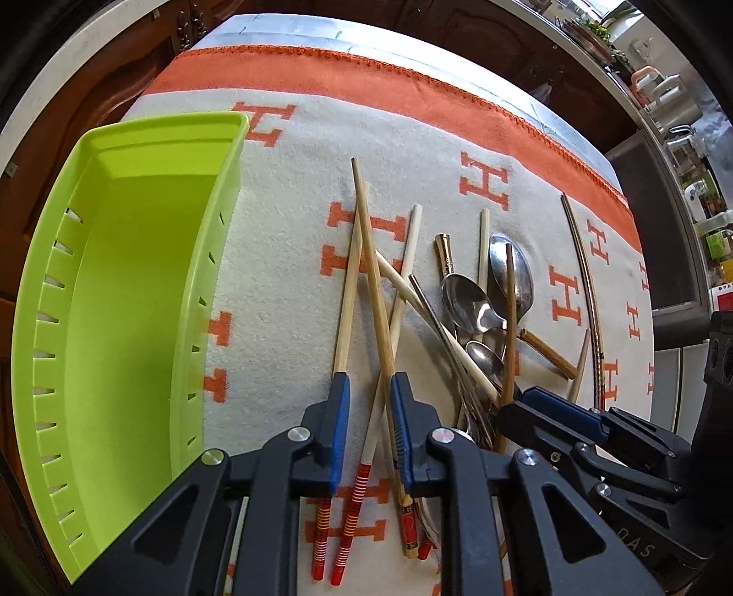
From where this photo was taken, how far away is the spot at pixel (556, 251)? 0.198 m.
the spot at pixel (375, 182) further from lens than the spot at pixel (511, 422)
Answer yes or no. Yes.
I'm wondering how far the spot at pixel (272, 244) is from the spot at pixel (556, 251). About 0.221 m.
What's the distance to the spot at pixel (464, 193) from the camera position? Close to 0.179 m.
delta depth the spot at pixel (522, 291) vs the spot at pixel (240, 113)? The spot at pixel (522, 291) is 0.067 m farther back.
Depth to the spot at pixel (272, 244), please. 0.140 m, roughly.
